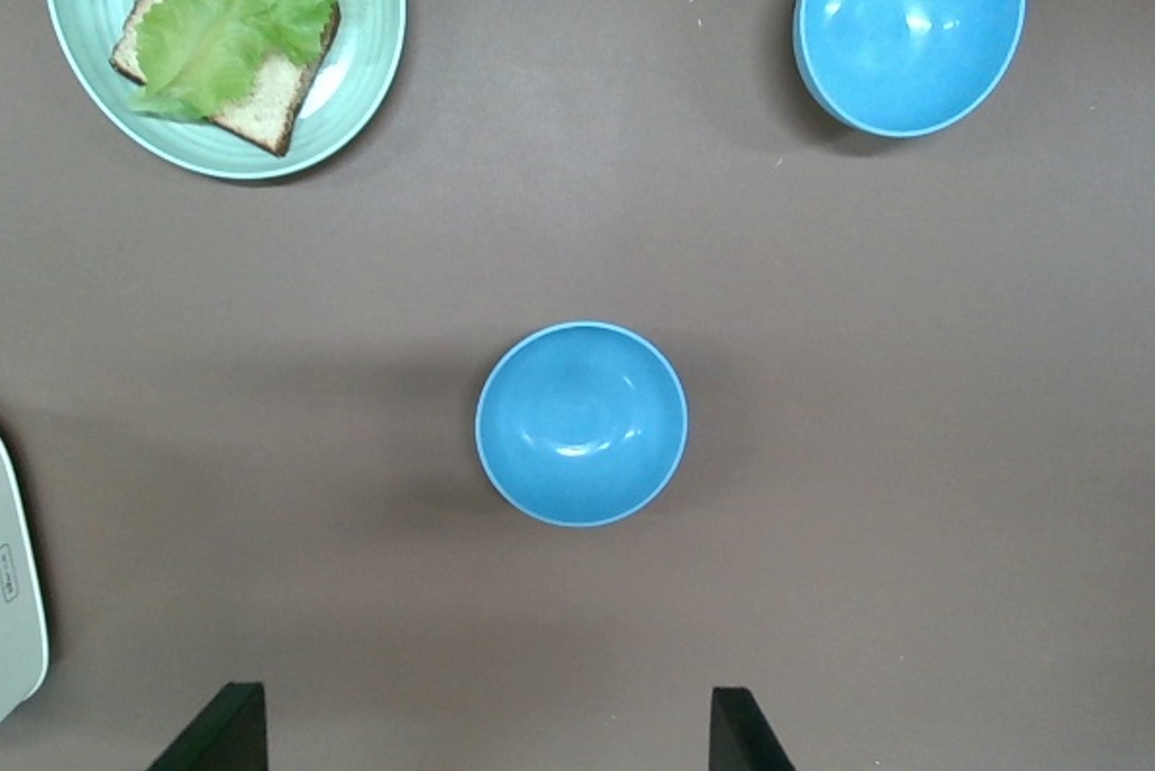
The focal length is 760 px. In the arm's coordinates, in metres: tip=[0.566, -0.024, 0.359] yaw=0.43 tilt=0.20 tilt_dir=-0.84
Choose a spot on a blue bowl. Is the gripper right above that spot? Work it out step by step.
Blue bowl: pixel (583, 414)
Going straight down, the gripper lands at: (491, 372)
Offset right in the picture ~ 0.062 m
Offset up in the picture ~ -0.036 m
Picture right, in the arm's axes = (cos(yaw), sin(yaw)) = (cos(0.43), sin(0.43)) = (0.909, 0.417)
Picture up, in the arm's axes = (-sin(yaw), cos(yaw)) = (-0.417, 0.909)
Move = offset right * picture right + offset up * picture up = 0.062 * (0.909, 0.417) + (-0.036) * (-0.417, 0.909) = (0.071, -0.007) m
Target = tip + move = (0.566, -0.024) + (0.071, -0.007) = (0.637, -0.031) m
Length of the move = sqrt(0.071**2 + (-0.007)**2) = 0.071 m
Lined up (within 0.02 m)? 0.071 >= 0.02, so no
